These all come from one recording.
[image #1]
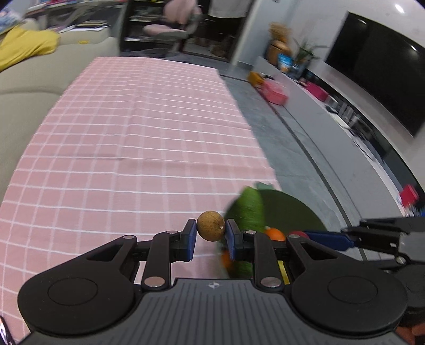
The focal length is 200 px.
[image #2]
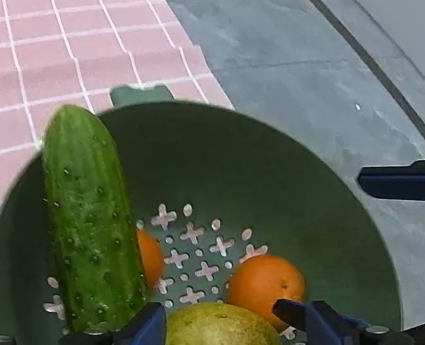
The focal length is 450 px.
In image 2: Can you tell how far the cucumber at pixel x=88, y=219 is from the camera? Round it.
about 17cm
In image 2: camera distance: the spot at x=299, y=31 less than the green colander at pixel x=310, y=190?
no
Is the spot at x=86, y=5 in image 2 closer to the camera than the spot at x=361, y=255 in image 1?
yes
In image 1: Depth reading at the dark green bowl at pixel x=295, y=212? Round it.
about 31cm
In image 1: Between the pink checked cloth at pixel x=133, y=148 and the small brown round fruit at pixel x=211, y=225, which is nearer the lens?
the small brown round fruit
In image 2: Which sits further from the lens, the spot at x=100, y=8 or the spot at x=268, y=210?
the spot at x=100, y=8
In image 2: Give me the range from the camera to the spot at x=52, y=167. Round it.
about 18cm
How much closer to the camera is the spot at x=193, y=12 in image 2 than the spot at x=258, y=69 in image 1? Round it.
123cm
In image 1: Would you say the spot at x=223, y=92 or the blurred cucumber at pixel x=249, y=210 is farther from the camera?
the spot at x=223, y=92
